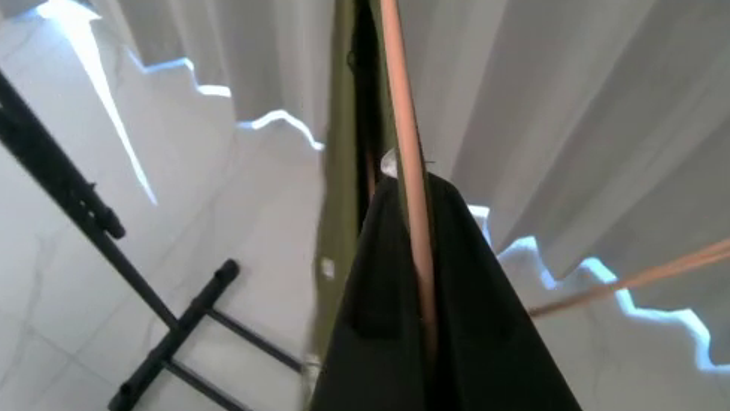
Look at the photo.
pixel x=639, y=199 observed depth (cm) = 91.2
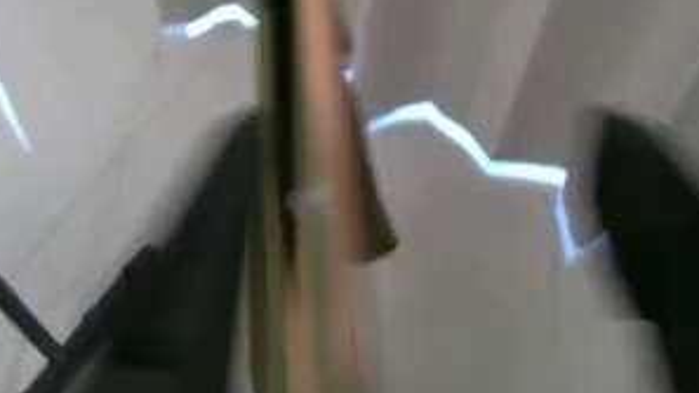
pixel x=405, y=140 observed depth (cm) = 131.1
